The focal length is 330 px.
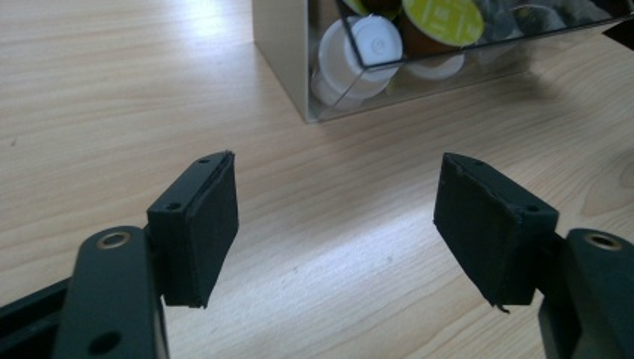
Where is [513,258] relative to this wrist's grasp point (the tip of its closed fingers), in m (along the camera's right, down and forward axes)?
(0.038, 0.022, -0.037)

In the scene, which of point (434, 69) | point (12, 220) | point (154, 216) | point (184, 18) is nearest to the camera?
point (154, 216)

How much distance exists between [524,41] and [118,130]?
11.32 inches

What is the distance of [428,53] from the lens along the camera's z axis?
190 mm

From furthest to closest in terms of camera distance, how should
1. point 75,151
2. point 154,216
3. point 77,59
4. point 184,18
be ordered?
1. point 184,18
2. point 77,59
3. point 75,151
4. point 154,216

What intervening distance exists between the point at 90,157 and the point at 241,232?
0.377 ft

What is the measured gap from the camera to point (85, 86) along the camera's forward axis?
0.250 m

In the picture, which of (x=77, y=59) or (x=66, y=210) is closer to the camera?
(x=66, y=210)

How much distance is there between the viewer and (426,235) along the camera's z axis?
0.667ft

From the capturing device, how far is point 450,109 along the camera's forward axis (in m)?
0.282

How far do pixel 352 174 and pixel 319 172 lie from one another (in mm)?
23

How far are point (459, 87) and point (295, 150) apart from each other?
6.95 inches

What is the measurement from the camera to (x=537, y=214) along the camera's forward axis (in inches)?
2.64

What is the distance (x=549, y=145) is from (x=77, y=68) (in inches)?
15.55

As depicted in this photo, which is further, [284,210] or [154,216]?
[284,210]

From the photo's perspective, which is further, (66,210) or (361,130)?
(361,130)

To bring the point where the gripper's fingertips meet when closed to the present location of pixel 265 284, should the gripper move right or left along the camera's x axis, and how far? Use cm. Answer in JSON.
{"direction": "left", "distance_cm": 3.3}

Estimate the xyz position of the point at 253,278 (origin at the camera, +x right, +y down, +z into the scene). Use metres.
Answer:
(-0.034, 0.054, 0.175)

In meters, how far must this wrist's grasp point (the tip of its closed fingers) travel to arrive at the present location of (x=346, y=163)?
0.125

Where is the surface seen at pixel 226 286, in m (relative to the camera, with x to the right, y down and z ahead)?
(-0.048, 0.056, 0.172)

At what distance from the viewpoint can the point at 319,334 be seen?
16.2cm

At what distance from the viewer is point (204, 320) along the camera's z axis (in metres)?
0.160

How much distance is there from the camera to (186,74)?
10.72 inches

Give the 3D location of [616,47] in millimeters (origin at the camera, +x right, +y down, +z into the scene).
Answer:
(367, -162, 396)

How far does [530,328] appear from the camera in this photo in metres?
0.175

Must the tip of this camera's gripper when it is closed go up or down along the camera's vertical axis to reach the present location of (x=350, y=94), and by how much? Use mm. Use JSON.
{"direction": "up", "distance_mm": 53}

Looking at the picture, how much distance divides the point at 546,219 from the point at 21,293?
0.717 feet
